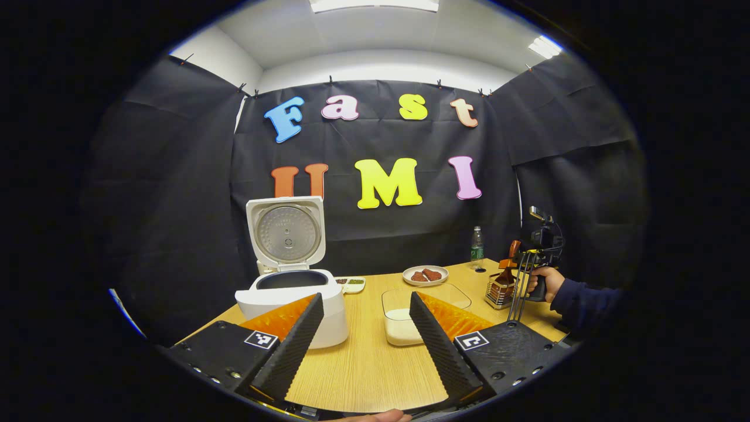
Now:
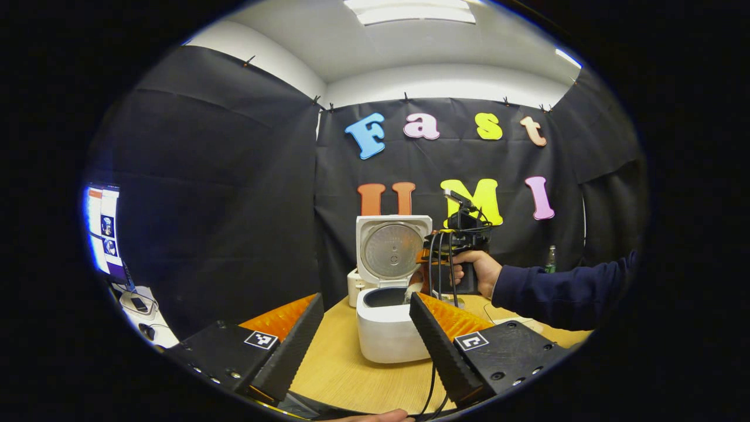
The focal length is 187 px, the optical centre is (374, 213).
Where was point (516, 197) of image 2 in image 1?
[437, 176]
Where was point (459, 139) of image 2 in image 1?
[378, 120]
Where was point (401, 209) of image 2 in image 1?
[313, 191]
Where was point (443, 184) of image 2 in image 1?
[357, 164]
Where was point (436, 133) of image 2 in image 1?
[354, 114]
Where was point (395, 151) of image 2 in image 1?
[311, 133]
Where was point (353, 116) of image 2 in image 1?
[274, 101]
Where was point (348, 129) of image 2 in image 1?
[267, 114]
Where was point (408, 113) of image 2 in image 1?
[329, 95]
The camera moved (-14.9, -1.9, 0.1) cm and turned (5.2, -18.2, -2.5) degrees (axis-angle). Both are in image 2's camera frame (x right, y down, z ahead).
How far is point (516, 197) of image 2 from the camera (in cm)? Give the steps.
In image 1: (437, 176)
Lens distortion: too large to triangulate
Depth by eye ≈ 80.8 cm
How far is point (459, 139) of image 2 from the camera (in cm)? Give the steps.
In image 1: (378, 120)
Lens distortion: too large to triangulate
Depth by eye ≈ 91.7 cm
